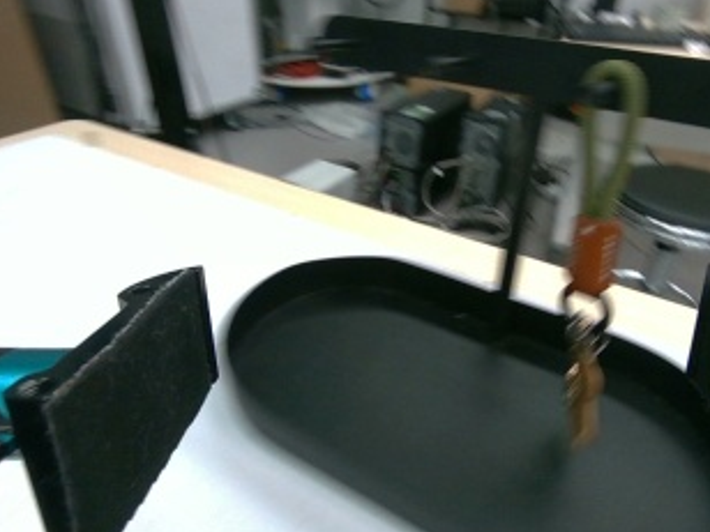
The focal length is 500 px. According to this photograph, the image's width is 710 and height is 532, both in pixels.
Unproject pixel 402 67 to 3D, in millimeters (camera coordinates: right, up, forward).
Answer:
(24, 101, 254)

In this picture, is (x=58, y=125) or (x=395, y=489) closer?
(x=395, y=489)

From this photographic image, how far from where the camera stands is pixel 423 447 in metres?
0.27

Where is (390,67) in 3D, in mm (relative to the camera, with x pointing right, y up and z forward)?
(19, 102, 257)

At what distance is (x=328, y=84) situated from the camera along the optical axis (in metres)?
2.88

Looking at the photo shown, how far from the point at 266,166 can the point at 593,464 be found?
2.12 m

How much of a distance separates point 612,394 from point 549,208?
5.961 ft

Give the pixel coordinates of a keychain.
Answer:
[586, 323]

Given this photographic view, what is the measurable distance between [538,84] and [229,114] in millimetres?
2697

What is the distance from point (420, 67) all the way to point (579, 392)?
0.18 metres

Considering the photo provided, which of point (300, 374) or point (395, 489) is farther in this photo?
point (300, 374)

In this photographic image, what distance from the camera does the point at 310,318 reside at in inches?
14.07

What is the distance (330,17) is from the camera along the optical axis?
0.27 metres

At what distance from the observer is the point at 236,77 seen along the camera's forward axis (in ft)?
8.30

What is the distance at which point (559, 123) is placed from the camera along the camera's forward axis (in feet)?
7.97

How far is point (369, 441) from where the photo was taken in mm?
273

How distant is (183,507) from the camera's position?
248 millimetres

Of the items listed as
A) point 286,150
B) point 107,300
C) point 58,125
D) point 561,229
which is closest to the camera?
point 107,300
